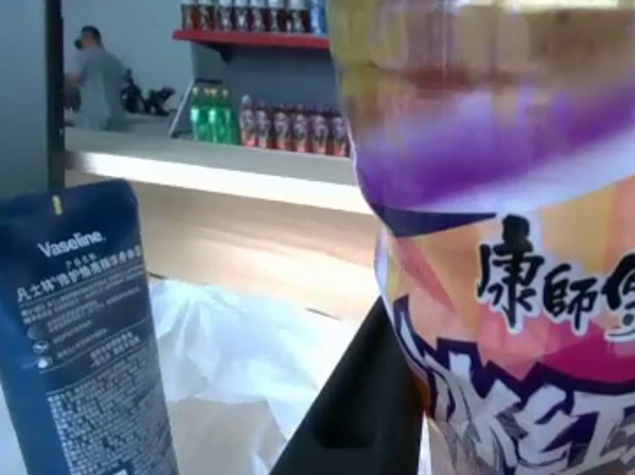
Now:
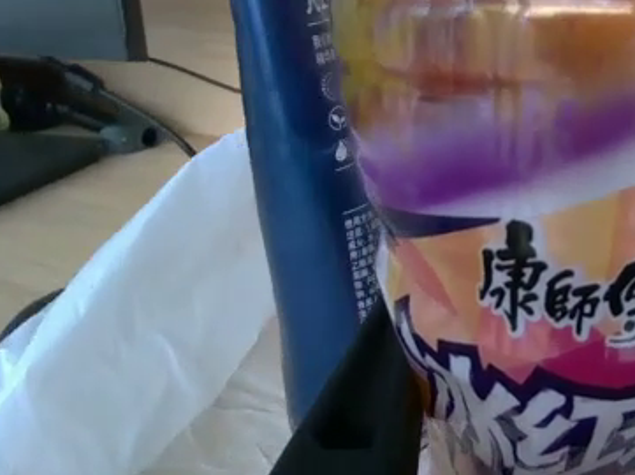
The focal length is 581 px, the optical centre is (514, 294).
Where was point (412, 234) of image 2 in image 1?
on the gripper
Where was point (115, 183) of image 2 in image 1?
hidden
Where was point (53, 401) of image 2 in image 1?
out of view
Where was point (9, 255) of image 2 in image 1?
out of view
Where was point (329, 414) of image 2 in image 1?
on the gripper
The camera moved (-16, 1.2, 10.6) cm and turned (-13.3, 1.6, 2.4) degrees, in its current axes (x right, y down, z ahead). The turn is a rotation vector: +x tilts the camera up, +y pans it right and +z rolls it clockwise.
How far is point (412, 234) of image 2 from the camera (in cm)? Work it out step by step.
Same point in image 1: it moves with the camera, so can't triangulate
Depth by eye ≈ 7.0 cm
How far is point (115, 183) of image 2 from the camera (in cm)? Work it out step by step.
Same point in image 1: hidden, so can't triangulate
Depth by eye ≈ 43.3 cm
